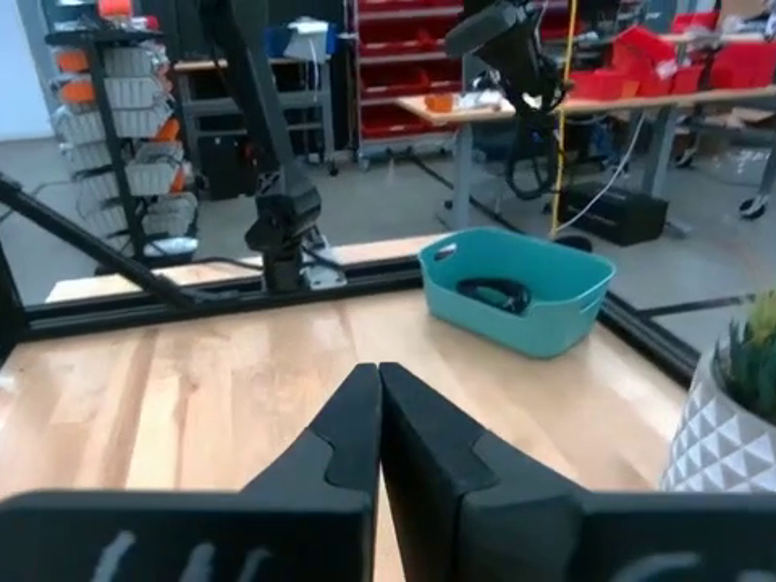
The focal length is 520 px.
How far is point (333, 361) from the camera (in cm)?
57.7
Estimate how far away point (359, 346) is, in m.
0.600
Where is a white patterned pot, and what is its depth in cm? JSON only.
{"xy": [736, 455], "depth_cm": 29.8}
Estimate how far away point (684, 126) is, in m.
3.537
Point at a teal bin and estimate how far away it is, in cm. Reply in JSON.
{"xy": [565, 274], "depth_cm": 62.1}
